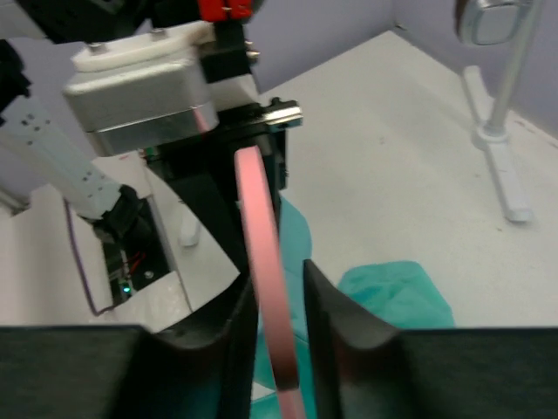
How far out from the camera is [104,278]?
0.636 meters

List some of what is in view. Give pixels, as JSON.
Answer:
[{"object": "hanger", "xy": [262, 253]}]

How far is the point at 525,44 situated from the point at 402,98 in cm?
28.6

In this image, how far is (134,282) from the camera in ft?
2.006

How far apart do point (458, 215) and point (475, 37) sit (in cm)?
26.8

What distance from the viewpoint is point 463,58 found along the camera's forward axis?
2.451ft

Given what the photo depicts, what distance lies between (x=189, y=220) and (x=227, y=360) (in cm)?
60.7

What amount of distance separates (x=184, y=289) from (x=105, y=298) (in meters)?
0.151

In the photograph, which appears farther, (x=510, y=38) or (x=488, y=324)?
(x=488, y=324)

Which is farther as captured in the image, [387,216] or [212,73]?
[387,216]

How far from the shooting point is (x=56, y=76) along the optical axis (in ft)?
2.174

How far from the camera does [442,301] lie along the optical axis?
0.461 m

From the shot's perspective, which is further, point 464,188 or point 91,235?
point 91,235

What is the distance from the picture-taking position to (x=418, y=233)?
561 mm

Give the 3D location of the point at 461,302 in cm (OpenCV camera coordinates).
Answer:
(25.3, 12.6, 49.0)

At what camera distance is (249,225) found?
101 millimetres

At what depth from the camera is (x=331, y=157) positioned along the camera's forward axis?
27.03 inches

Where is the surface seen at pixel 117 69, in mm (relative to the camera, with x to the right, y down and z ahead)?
(-52, -45, 105)
